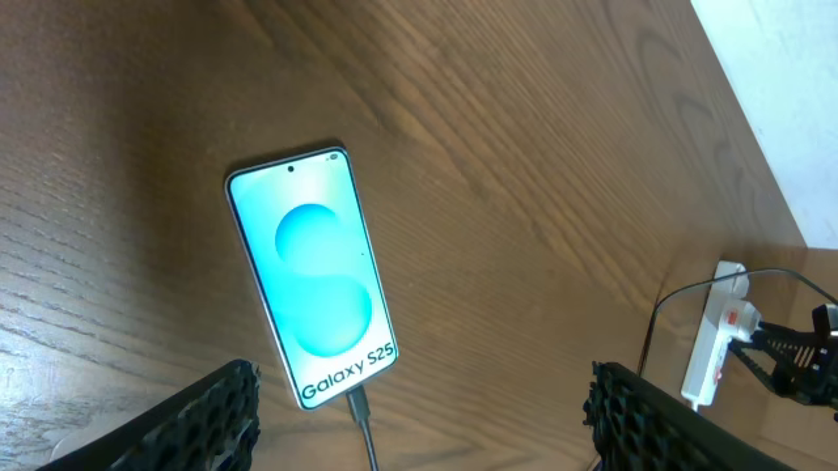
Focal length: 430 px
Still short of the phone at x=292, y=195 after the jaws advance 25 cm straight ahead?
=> No
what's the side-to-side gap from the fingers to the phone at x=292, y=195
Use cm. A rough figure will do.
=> Left by 7 cm
